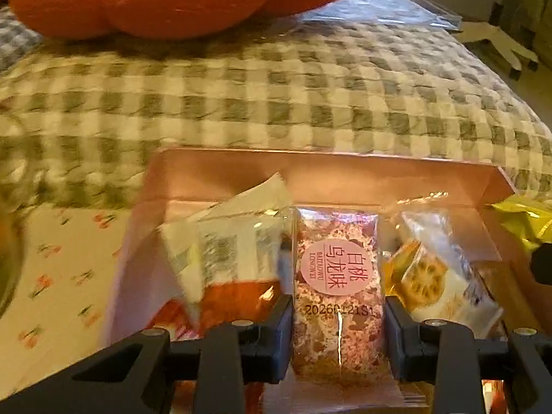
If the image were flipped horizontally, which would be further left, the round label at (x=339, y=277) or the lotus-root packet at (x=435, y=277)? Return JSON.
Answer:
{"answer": "the lotus-root packet"}
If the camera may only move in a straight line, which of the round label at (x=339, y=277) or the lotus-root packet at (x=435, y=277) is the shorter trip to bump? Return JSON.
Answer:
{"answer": "the round label"}
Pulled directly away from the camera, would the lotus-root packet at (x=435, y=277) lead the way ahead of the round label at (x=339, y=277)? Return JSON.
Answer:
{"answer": "yes"}
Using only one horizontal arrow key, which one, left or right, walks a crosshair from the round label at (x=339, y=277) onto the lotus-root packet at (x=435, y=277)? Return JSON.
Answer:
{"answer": "right"}
